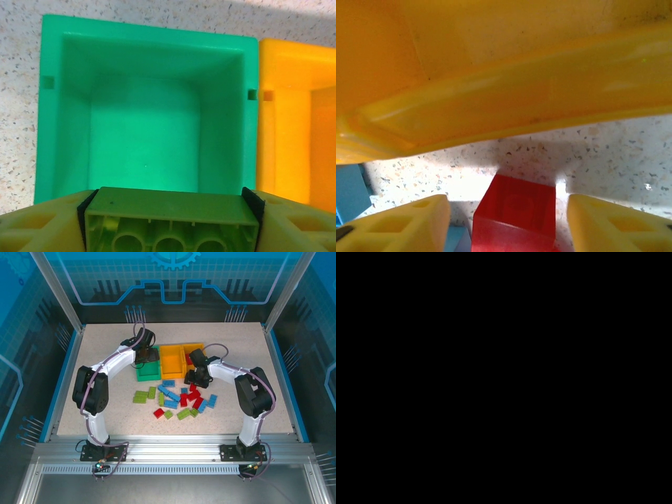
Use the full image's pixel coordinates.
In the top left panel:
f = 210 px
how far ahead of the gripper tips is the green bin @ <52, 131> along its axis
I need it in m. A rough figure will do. 0.02m
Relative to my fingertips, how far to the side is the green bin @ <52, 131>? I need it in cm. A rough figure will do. left by 6cm
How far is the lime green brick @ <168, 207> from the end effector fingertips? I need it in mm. 17mm
